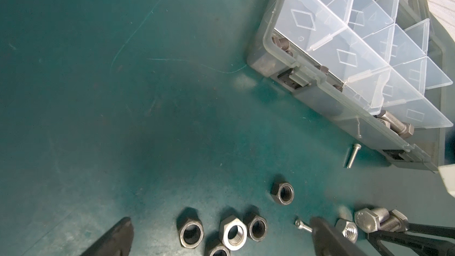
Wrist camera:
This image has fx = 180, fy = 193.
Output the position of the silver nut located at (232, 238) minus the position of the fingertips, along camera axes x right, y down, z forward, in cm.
(1.1, 4.6, 7.7)
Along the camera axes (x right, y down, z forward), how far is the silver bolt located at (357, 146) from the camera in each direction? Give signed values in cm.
(18.9, 2.4, 25.3)
